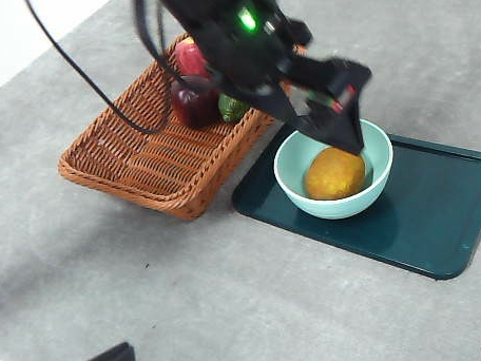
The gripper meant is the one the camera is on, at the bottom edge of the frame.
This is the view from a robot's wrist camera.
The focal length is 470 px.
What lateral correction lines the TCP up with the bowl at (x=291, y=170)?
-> Left: 1.8 cm.
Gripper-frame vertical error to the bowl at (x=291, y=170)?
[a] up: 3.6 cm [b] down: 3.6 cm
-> [b]
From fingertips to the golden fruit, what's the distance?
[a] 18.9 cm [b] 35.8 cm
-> [b]
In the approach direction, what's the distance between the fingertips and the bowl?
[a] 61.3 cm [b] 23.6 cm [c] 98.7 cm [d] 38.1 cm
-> [d]
